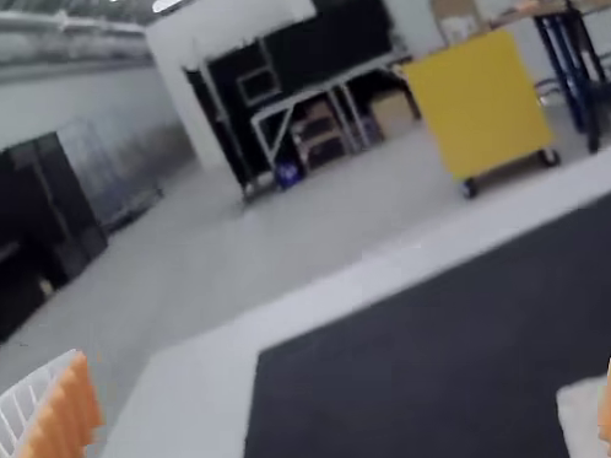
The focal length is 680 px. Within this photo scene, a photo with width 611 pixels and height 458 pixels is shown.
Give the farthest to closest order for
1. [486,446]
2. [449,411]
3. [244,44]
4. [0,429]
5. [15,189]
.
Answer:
1. [244,44]
2. [15,189]
3. [449,411]
4. [486,446]
5. [0,429]

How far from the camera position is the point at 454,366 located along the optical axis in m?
0.651

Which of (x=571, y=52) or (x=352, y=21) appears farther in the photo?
(x=352, y=21)

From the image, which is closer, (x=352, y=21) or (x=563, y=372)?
(x=563, y=372)

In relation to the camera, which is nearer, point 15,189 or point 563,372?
point 563,372

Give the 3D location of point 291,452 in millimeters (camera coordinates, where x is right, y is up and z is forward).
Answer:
(-16, -218, 635)

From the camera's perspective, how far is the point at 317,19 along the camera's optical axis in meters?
6.380

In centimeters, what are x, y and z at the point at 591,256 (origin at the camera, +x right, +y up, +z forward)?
(33.1, -2.9, 72.8)

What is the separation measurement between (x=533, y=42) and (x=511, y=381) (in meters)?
5.562

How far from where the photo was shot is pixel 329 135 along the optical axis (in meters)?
6.942

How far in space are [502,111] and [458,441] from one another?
12.195 feet

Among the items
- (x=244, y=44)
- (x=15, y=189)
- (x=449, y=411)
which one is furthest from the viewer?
(x=244, y=44)

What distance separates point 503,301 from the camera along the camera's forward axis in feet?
2.406

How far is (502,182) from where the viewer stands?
417.0 centimetres

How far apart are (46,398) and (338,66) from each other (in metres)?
6.615

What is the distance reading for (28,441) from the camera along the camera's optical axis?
0.097m

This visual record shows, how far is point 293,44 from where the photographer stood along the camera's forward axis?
21.465 feet

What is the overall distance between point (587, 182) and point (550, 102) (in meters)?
5.151

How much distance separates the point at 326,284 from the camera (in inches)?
43.22

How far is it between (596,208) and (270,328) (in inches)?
20.16

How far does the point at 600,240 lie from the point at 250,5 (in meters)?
6.269

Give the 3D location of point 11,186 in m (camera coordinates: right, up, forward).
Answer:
(-2.797, 0.433, 5.795)

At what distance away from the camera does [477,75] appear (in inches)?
154.57
